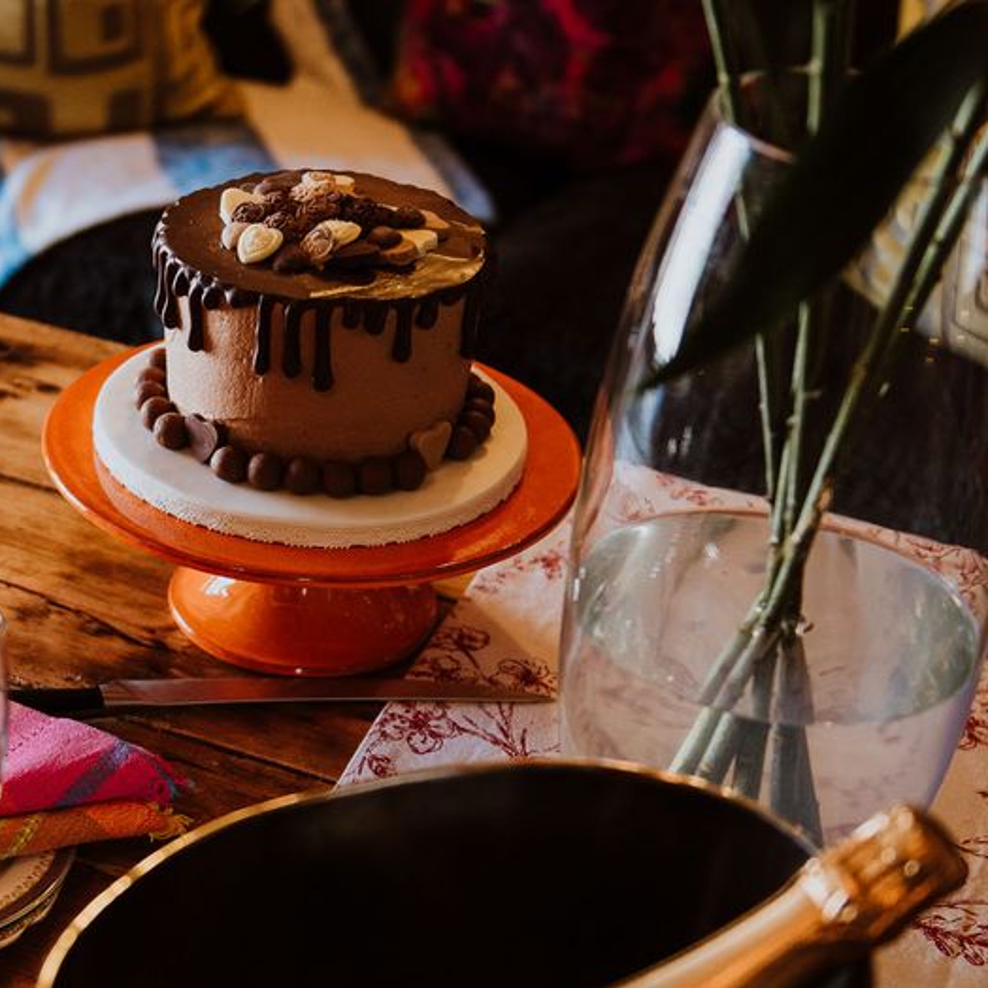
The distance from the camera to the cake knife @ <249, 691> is 109 centimetres.
